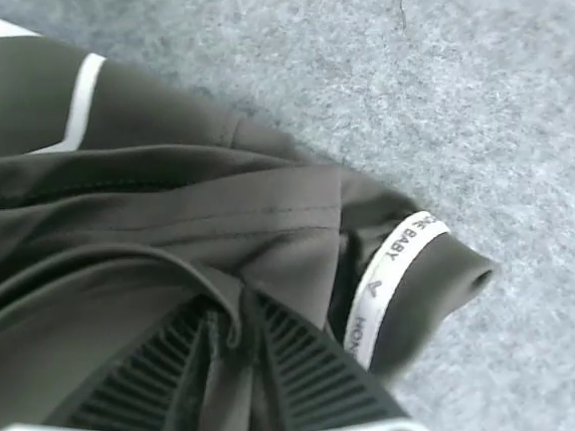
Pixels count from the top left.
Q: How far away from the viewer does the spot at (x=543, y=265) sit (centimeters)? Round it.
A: 18cm
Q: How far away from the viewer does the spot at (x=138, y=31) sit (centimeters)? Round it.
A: 16cm
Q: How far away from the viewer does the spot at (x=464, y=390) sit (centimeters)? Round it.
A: 17cm
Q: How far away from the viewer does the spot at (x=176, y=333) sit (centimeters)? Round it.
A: 11cm
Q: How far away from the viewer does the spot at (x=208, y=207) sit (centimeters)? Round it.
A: 13cm
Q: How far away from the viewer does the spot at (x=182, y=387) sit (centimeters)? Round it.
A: 9cm
